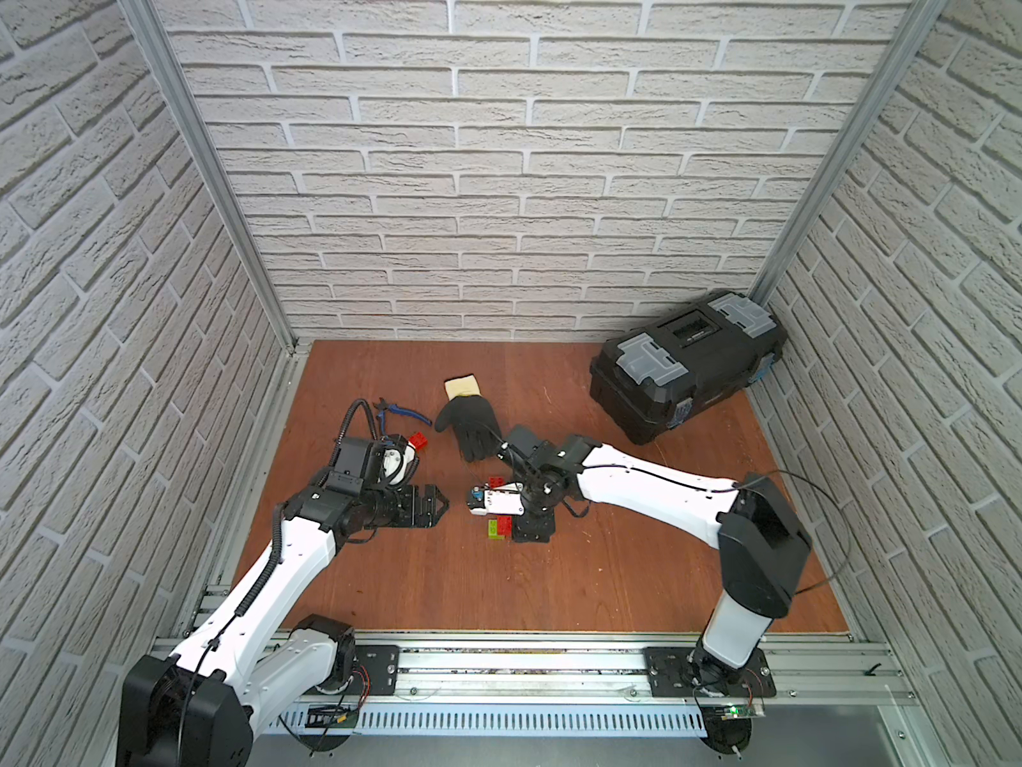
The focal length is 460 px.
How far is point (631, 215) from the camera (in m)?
0.998
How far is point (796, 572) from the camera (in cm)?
48.3
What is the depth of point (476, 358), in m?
1.205
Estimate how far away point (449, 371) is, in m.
1.183
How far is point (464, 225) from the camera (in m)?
1.015
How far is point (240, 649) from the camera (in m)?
0.424
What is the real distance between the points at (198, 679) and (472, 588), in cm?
50.7
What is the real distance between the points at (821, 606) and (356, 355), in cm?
112.3
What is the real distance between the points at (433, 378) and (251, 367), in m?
0.427
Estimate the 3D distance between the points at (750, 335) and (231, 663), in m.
1.059
